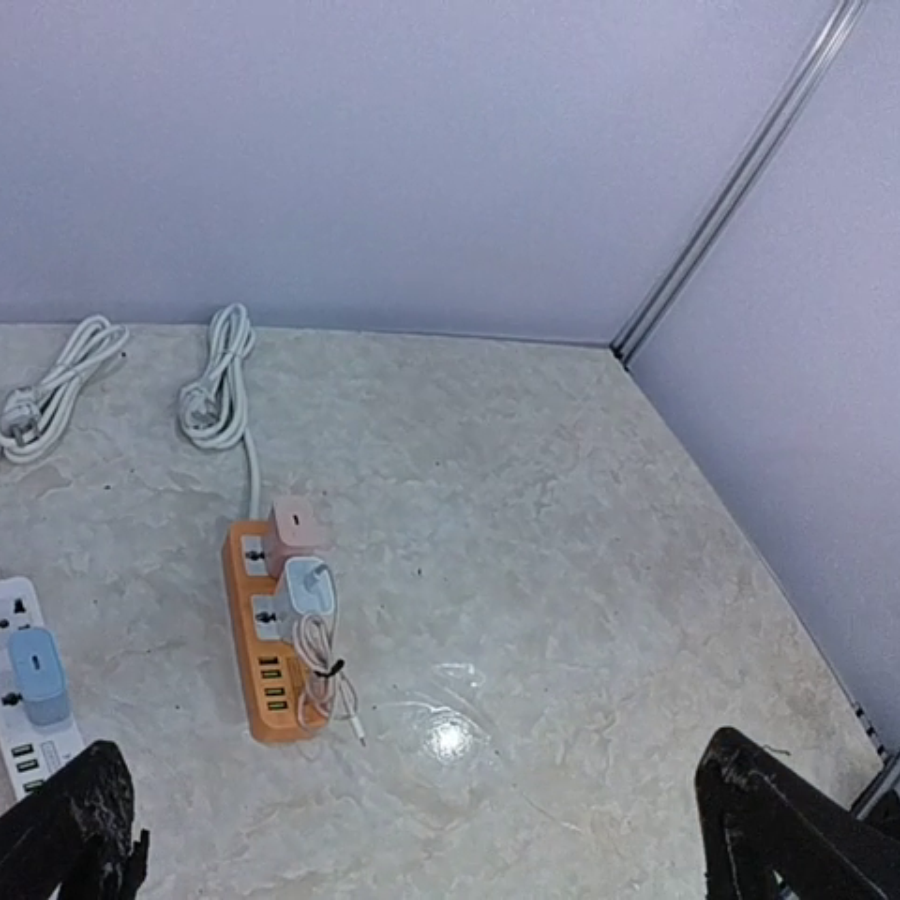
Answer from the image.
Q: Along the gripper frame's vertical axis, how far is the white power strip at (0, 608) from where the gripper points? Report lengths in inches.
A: The up/down move of the end effector in its own frame that lines it up with the white power strip at (0, 608) is 6.1 in down.
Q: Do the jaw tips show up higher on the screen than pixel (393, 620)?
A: No.
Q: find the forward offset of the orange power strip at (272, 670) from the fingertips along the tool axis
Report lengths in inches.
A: Something like 9.3 in.
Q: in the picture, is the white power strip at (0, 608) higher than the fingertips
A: Yes.
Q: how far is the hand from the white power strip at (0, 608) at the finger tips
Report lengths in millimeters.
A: 363 mm away.
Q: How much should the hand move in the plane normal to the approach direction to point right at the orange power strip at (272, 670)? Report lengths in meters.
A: Move the gripper 0.084 m left and 0.215 m down.
